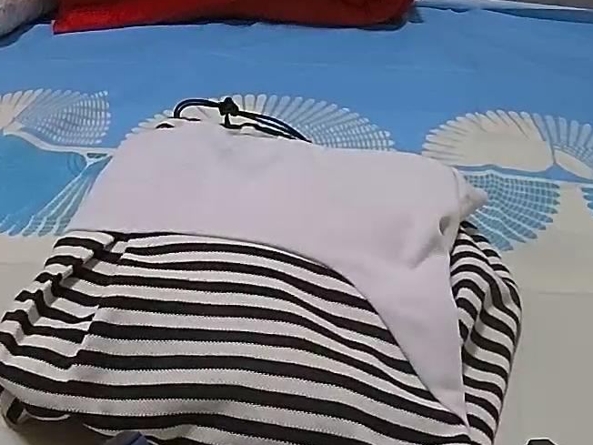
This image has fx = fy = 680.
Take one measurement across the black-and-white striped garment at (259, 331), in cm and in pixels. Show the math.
Actual size ≈ 29.9 cm
Endpoints: (25, 289), (507, 377)
Size in the image = √((507 - 25)² + (377 - 289)²) = 490 px
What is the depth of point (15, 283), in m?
0.483
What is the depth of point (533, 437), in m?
0.379
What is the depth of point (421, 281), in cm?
41.0
